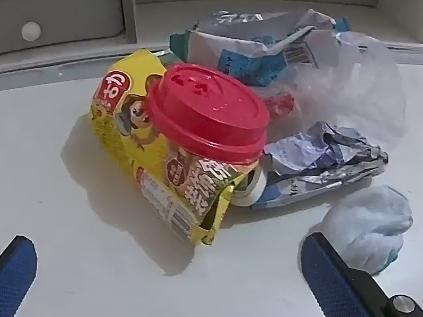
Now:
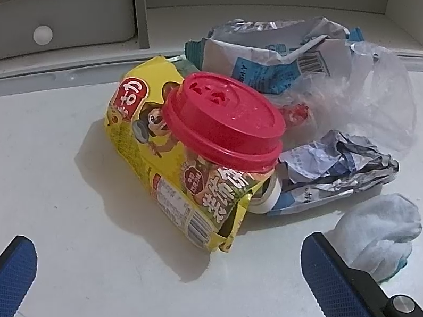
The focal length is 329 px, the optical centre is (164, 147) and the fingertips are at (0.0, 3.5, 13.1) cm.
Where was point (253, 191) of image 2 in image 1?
[235, 182]
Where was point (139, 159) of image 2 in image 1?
[123, 153]
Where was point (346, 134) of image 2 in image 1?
[334, 125]
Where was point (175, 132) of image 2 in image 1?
[157, 124]
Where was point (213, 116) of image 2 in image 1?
[195, 108]
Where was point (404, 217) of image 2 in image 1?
[394, 210]
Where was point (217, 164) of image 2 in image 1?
[198, 156]
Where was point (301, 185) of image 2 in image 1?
[287, 178]
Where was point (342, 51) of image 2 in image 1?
[330, 42]
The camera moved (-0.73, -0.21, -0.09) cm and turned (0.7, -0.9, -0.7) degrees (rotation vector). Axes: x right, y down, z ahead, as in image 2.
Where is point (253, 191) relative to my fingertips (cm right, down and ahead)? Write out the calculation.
Same point in image 1: (235, 182)
Lens distortion: too large to triangulate
Depth: about 17.7 cm
Right of the camera = (x - centre x) * depth / focal length = (253 - 164) * 17.7 / 329 = 4.8 cm
Down from the camera = (y - centre y) * depth / focal length = (191 - 147) * 17.7 / 329 = 2.4 cm
Offset = (right, down, depth) - fingertips = (4.8, 2.4, 17.7) - (0.0, 3.5, 13.1) = (4.8, -1.1, 4.6) cm
Is that point where the fingertips would close? no
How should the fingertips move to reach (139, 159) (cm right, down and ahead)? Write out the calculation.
Same point in image 1: (123, 153)
Lens distortion: small
Corrected for the turn = (123, 153) rotated by (-0.7, 0.9, 0.7) degrees = (128, 157)
Shift in x = 128 - 139 = -11 px
Pixels from centre = 128 - 164 = -36 px
Depth = (focal length * move right - pixels from centre * move ahead) / shift = (329 * (-0.73) - (-36) * (-0.09)) / (-11) = (-240.17 - 3.24) / (-11) = -243.41 / (-11) = 22.1 cm
Right of the camera = (x - centre x) * depth / focal length = (139 - 164) * 22.1 / 329 = -1.7 cm
Down from the camera = (y - centre y) * depth / focal length = (159 - 147) * 22.1 / 329 = 0.8 cm
Offset = (right, down, depth) - fingertips = (-1.7, 0.8, 22.1) - (0.0, 3.5, 13.1) = (-1.7, -2.7, 9.0) cm
Is that point where the fingertips would close? no
